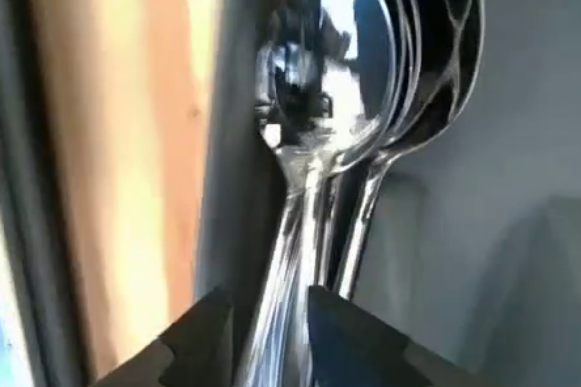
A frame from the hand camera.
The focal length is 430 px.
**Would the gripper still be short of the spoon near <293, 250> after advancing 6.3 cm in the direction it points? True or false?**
False.

